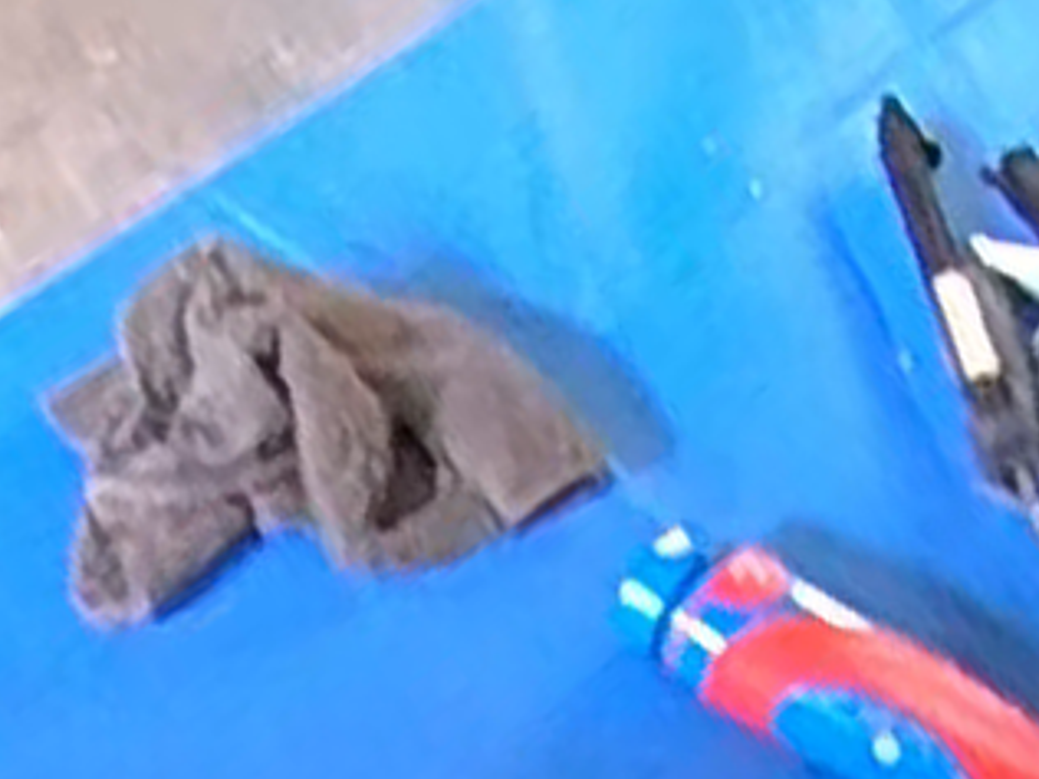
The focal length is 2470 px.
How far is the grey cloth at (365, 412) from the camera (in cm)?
55.7
